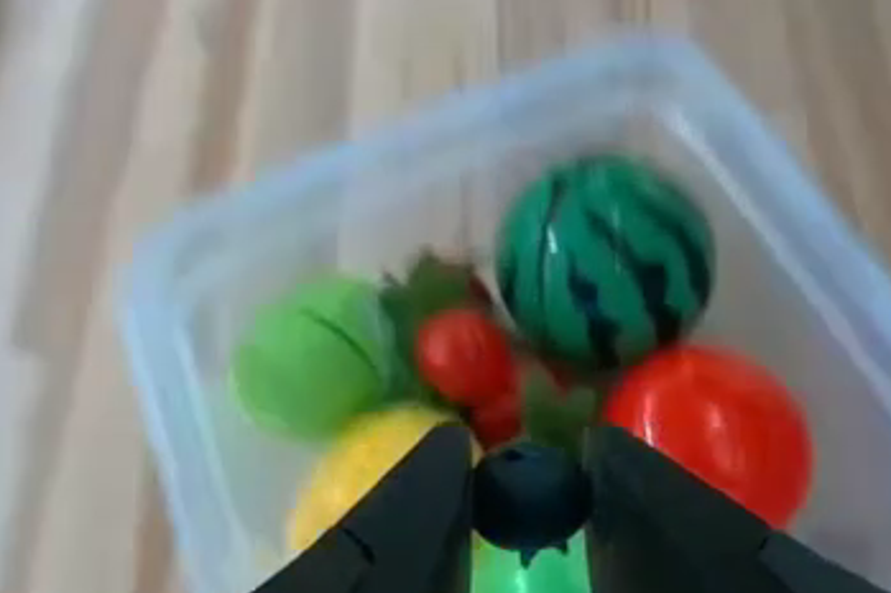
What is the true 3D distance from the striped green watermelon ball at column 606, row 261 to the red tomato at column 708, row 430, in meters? Approximately 0.049 m.
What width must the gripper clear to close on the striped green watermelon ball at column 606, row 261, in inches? Approximately 2.3 in.
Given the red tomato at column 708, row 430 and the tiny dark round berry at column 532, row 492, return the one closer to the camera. The tiny dark round berry.
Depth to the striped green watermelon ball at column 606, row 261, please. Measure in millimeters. Approximately 212 mm.
